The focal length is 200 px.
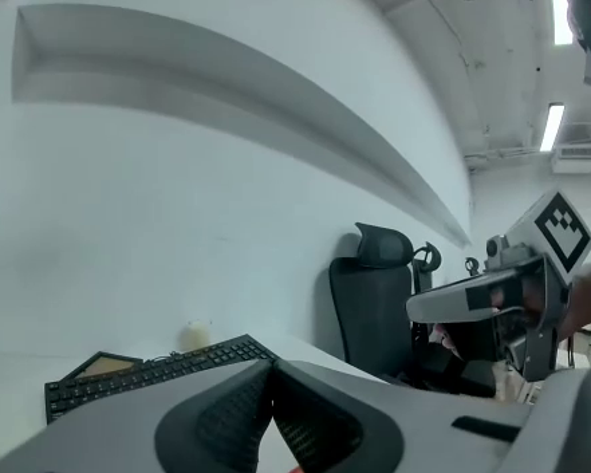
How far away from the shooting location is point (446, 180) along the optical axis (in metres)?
1.61

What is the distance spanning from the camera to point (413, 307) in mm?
175

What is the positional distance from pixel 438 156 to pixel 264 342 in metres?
1.80

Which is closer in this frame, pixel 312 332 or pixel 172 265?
pixel 172 265

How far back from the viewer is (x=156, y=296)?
1.241 feet

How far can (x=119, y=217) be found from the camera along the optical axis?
33.7 centimetres

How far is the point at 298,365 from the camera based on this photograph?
90mm

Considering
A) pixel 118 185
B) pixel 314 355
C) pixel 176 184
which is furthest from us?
pixel 314 355

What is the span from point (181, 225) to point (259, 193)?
0.23 meters

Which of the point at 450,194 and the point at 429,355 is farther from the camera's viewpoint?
the point at 450,194

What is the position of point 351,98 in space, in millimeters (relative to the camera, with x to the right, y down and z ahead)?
(192, -459, 618)

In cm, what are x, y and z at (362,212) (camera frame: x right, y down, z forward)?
(30.2, -11.2, 91.2)

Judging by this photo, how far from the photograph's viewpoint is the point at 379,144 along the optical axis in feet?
2.59

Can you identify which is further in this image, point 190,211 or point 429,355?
point 429,355

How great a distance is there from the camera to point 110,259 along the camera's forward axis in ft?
1.05

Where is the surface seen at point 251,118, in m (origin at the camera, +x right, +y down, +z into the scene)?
(-0.120, -0.347, 0.550)

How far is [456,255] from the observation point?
2.71m

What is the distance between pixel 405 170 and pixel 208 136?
95.6cm

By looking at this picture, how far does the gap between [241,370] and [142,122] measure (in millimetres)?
539

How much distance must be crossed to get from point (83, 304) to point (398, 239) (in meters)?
1.08

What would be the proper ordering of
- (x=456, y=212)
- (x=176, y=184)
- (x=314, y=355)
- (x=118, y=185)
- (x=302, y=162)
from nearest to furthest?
(x=118, y=185) < (x=176, y=184) < (x=314, y=355) < (x=302, y=162) < (x=456, y=212)

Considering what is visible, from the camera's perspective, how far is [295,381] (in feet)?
0.25

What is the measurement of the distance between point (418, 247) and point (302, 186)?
1225 millimetres
